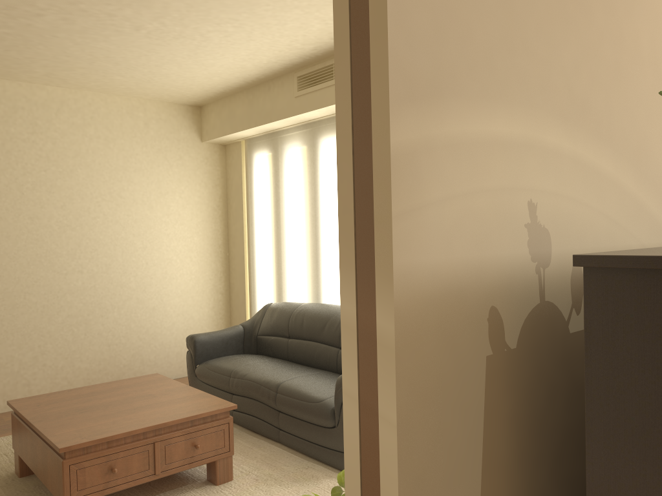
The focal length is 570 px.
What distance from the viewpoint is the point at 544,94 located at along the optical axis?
1036 millimetres

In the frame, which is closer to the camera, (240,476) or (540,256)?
(540,256)

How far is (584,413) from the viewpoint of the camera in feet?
3.73

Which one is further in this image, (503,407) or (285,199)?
(285,199)

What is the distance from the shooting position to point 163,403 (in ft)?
12.0

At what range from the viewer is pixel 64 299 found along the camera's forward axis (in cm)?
551

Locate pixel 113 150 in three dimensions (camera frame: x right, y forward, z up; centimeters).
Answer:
(-220, 580, 99)

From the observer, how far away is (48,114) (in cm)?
541

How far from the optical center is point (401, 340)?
0.79 meters

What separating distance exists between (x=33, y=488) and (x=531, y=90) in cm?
380

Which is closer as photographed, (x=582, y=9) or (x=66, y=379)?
(x=582, y=9)

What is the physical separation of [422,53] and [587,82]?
0.51 metres

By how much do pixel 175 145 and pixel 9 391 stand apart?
9.53 ft

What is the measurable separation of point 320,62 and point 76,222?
2.82 meters

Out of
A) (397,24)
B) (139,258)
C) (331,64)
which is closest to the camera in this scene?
(397,24)

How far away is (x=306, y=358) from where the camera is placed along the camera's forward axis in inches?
191

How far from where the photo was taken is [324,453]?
12.4 ft

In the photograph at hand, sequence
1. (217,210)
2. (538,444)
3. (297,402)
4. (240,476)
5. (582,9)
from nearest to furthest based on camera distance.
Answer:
(538,444)
(582,9)
(240,476)
(297,402)
(217,210)

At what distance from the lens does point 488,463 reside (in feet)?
3.03

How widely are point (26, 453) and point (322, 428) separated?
1840 mm

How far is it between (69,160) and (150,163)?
2.66 ft

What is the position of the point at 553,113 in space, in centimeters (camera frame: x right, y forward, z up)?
(41, 105, 25)

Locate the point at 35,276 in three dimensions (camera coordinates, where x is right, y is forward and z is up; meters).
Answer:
(-2.75, 5.33, -0.26)
